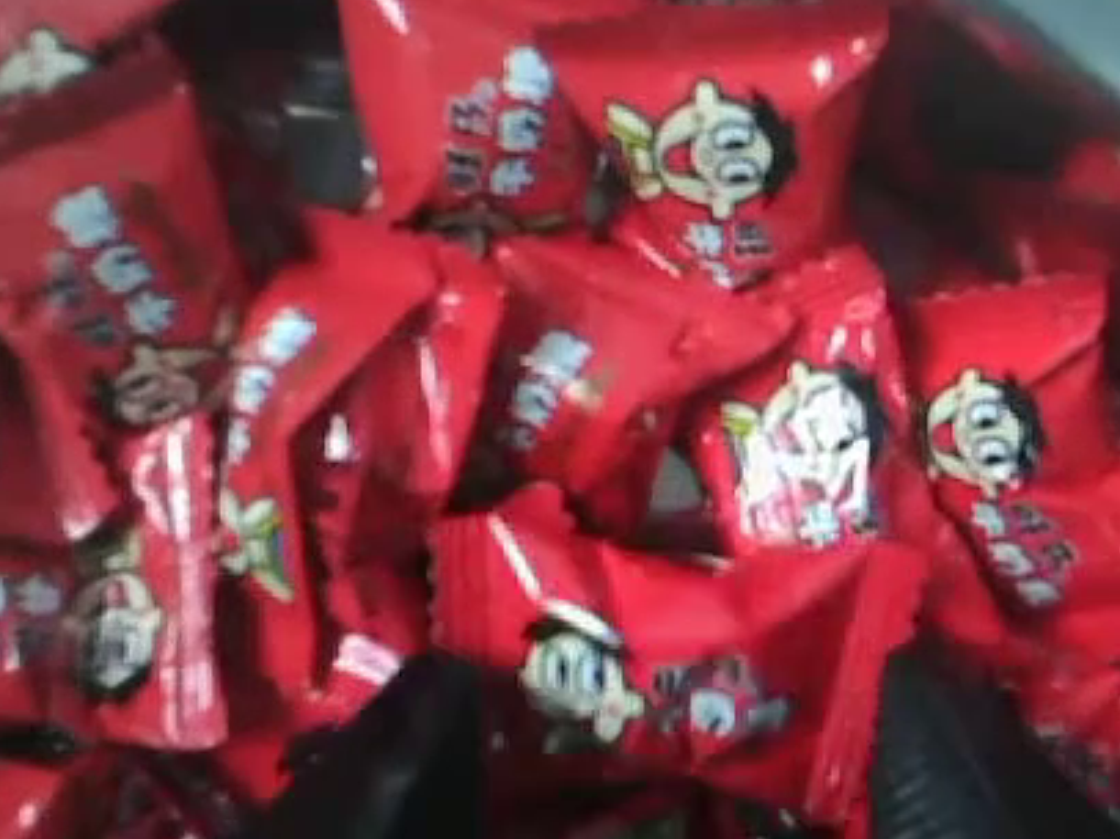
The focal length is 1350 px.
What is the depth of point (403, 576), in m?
0.12
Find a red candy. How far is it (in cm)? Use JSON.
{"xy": [730, 108], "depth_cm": 11.4}
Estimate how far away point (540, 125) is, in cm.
11.7
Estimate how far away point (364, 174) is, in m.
0.12
